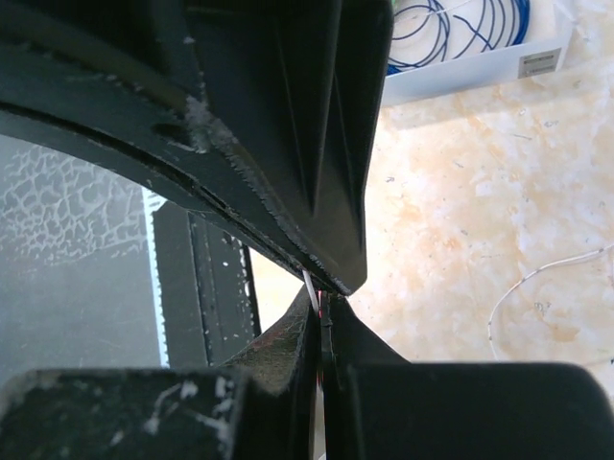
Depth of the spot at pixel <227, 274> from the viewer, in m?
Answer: Approximately 0.461 metres.
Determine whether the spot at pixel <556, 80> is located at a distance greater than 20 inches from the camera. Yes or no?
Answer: No.
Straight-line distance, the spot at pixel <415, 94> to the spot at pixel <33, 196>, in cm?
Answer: Approximately 54.7 centimetres.
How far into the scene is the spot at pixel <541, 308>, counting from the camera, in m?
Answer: Approximately 0.327 metres.
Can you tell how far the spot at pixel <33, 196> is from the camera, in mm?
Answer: Approximately 611 millimetres.
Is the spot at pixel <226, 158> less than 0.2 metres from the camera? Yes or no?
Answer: Yes.
